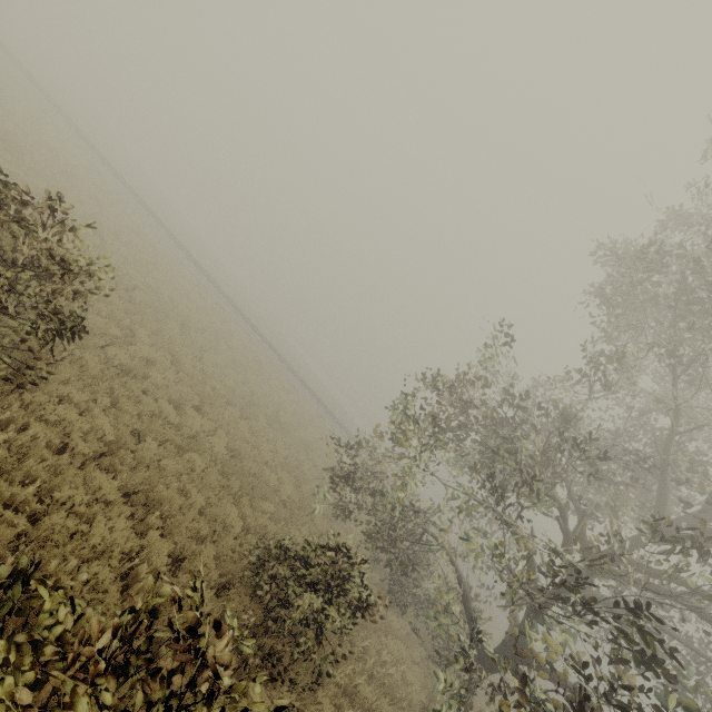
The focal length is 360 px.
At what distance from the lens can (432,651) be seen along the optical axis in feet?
47.1

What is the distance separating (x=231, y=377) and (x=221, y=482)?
875 centimetres

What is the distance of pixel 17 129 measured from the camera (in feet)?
51.0

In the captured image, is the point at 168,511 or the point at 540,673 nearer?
the point at 540,673

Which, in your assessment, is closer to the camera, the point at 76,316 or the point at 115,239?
the point at 76,316

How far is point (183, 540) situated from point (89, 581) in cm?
192

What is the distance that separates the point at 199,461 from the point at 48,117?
26790mm

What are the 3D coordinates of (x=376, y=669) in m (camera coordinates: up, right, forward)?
(-8.13, 0.53, 9.24)

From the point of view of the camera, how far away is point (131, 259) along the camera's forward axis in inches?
648

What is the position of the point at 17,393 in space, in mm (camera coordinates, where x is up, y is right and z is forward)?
(-659, -5992, 6297)

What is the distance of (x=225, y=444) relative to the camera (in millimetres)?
11078

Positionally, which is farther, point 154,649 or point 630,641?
point 154,649

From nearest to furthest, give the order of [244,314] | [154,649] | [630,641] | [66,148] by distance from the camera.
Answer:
1. [630,641]
2. [154,649]
3. [66,148]
4. [244,314]

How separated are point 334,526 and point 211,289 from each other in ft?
69.7

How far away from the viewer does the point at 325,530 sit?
44.4 feet

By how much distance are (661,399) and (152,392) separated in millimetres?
13523

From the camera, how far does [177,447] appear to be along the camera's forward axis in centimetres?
967

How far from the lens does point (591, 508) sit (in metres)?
9.58

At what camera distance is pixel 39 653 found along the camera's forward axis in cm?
264

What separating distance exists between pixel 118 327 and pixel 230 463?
6.20 meters

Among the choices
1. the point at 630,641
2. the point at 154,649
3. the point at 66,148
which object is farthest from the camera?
the point at 66,148

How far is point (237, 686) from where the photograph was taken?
2.76 metres

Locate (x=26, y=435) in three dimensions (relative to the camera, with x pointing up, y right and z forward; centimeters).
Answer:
(-133, -551, 595)
